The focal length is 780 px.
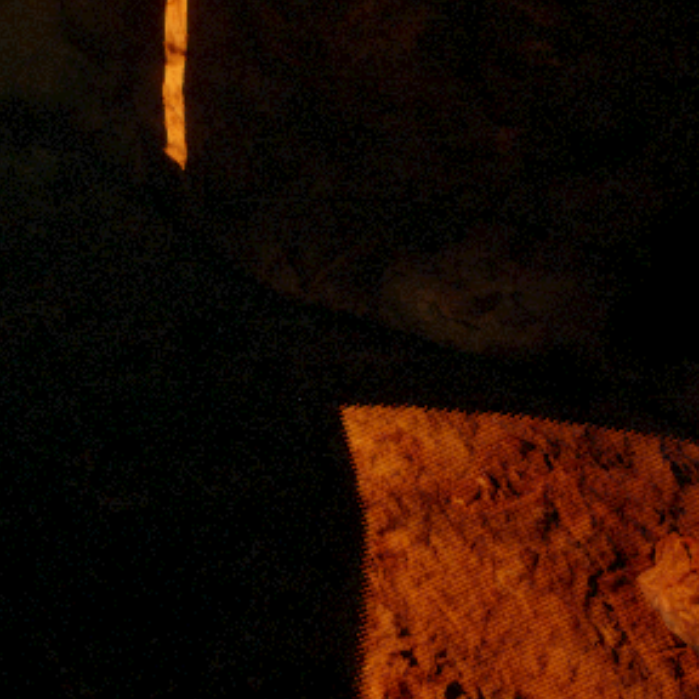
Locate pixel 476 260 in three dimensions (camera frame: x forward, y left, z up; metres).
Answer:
(1.67, -0.26, 0.19)

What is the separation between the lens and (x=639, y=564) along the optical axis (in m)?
1.49

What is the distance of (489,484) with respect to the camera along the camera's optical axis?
5.04ft

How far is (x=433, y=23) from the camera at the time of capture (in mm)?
1376

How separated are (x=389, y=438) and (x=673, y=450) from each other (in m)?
0.62

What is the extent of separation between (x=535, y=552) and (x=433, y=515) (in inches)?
7.5

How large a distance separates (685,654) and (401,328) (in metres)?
0.85

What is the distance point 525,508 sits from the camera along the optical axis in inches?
59.3

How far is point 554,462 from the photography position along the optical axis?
1.63m

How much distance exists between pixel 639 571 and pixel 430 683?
497 millimetres

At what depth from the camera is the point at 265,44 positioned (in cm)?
158

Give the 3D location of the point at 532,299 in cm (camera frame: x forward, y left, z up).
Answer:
(170, -38, 11)

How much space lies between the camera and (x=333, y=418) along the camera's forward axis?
1.63 m

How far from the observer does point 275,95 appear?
1641 millimetres

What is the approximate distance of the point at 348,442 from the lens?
5.21ft

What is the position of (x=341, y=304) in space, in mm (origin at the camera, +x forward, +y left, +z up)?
(1841, 28, 107)
